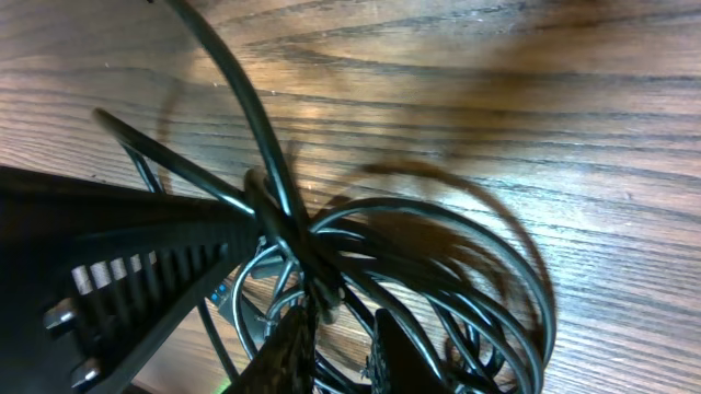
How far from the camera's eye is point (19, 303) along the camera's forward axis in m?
0.07

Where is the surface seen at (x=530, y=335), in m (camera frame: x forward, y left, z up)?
(0.126, -0.065, -0.050)

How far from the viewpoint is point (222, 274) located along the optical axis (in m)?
0.12

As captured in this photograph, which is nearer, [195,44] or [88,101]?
[195,44]

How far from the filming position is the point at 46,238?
0.08 meters

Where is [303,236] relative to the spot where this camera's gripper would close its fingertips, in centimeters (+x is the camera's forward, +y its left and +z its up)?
(2.7, 1.5, 2.1)

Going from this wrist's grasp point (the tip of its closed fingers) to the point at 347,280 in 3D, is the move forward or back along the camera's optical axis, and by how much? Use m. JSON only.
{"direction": "forward", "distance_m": 0.031}

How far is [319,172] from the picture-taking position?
4.98 inches

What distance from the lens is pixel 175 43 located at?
0.12 metres

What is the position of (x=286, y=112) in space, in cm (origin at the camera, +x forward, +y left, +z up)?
(11.8, 2.0, 2.8)

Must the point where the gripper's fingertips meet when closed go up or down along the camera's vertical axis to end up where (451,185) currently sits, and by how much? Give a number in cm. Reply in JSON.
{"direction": "up", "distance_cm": 3.8}

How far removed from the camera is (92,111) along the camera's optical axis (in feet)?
0.53

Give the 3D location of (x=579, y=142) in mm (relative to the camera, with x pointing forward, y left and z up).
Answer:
(87, -57, 13)

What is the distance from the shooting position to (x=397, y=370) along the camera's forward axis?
0.204 feet

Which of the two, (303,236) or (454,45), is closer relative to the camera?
(454,45)

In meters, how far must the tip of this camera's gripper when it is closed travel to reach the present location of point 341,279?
0.03

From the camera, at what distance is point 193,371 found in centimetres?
30.0

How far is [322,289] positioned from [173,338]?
0.22m

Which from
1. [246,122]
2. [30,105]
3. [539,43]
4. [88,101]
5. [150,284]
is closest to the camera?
[539,43]

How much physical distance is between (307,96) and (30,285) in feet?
0.27

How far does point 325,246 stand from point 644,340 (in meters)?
0.10

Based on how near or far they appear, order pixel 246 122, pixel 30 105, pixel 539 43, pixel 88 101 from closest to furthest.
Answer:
pixel 539 43 < pixel 246 122 < pixel 88 101 < pixel 30 105

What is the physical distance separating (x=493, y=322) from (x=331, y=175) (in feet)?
0.24

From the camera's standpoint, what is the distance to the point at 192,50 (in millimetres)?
121

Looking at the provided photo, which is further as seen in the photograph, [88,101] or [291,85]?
[88,101]

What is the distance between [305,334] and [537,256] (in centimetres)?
7.6

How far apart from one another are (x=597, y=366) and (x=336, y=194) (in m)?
0.11
